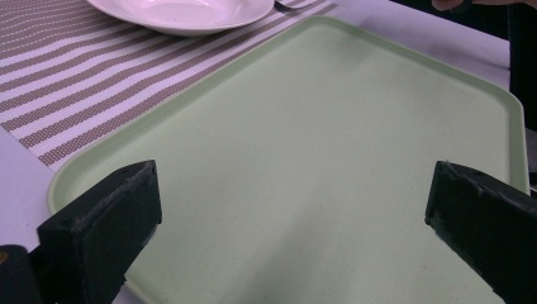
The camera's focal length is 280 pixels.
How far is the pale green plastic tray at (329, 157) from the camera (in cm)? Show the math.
True size ≈ 35.1 cm
Opposite edges: (70, 160), (524, 160)
Size in the image = 524 − 70 = 454 px
Depth = focal length × true size / size in the image = 280 × 35.1 / 454 = 21.6 cm
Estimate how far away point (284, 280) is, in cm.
15.2
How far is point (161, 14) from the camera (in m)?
0.32
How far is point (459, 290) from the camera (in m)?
0.16
